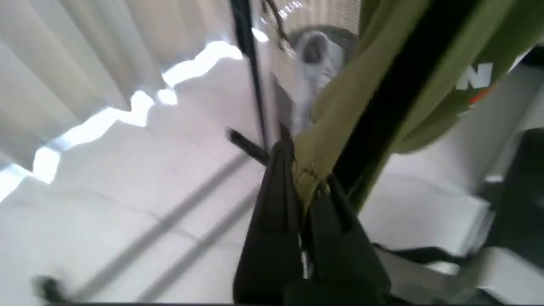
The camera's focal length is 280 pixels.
Question: What's the 3D distance the surface at column 397, row 208 to the surface at column 288, row 113? Give it in centimeters. Leave out the unit.
Answer: 44.4

Question: The surface at column 449, row 161 is how far from the camera? Give it in centimeters. Leave out the unit.
Answer: 92.8

Question: The surface at column 70, row 37 is how far from the camera? Give it in centimeters. Leave out the unit.
Answer: 89.6

Question: Quick one: the surface at column 88, row 236 nearer the lens than the surface at column 136, row 169? True or false?
Answer: true

Question: Can you tell if the surface at column 288, row 113 is closer to the camera than the surface at column 496, row 104? True or false?
Answer: true

Question: Let me know the depth of the surface at column 397, row 208. Give it in centimeters. Leave out the unit.
Answer: 84.5

Question: What is the true 3D distance from the surface at column 136, row 169 to the surface at column 496, row 104? Give it in centimeters. Leave out the unit.
Answer: 137.5

